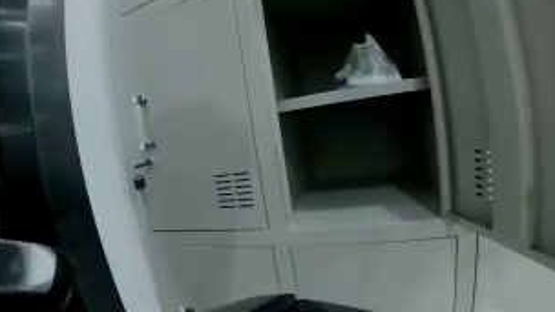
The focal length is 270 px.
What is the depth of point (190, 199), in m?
0.496
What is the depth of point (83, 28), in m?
0.456
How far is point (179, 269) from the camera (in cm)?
53.3
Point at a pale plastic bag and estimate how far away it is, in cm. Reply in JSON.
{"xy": [366, 66], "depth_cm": 45.0}
